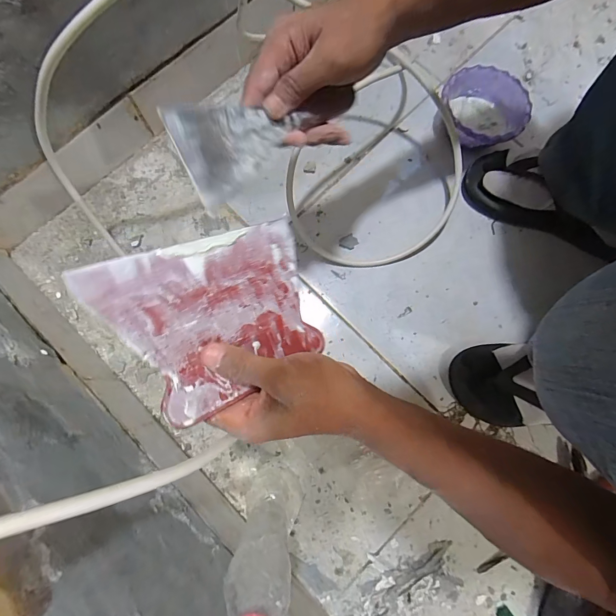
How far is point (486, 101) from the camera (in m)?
0.515
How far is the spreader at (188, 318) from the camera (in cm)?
27.1
